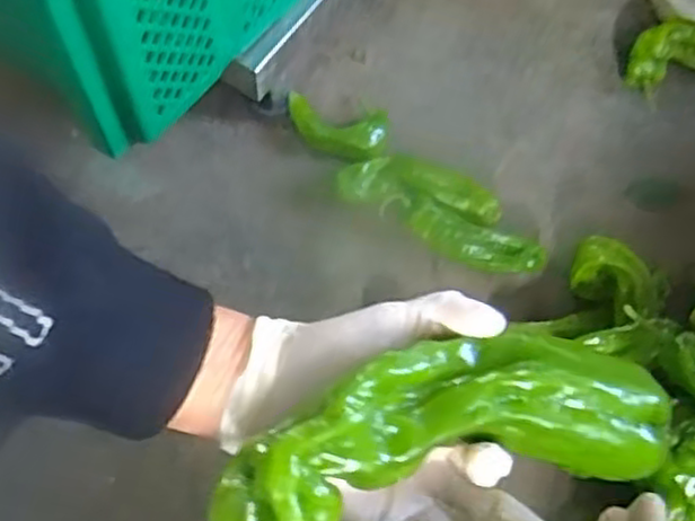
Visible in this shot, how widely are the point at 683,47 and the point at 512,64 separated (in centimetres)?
18.3

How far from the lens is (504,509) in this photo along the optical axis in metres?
0.40

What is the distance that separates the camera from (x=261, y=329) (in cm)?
39.1

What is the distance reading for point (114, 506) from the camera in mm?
666

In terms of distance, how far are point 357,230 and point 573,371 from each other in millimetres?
469

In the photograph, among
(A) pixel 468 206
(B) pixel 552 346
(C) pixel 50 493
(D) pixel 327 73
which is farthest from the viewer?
(D) pixel 327 73

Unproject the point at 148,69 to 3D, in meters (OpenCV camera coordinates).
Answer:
(-0.151, -0.145, 0.626)

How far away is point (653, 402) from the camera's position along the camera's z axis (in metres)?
0.36

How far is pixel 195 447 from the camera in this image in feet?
2.24

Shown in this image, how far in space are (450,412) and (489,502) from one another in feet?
0.28

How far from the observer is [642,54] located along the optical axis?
2.837ft

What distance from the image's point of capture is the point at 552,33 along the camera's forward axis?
3.103ft

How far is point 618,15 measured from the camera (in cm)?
95.6

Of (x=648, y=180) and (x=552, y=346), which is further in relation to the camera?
(x=648, y=180)

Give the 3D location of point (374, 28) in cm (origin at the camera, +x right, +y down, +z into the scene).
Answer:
(3.0, -26.2, 92.9)

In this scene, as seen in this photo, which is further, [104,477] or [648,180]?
[648,180]

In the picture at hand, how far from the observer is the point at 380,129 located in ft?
2.71

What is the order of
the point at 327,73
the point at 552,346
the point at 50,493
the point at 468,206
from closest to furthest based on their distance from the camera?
the point at 552,346 < the point at 50,493 < the point at 468,206 < the point at 327,73

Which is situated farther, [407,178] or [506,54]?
[506,54]

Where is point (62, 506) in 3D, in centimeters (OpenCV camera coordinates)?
(-22.8, 19.8, 66.2)

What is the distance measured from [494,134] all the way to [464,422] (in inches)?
22.12

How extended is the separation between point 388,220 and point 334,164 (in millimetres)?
89

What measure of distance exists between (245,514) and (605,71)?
0.76 meters
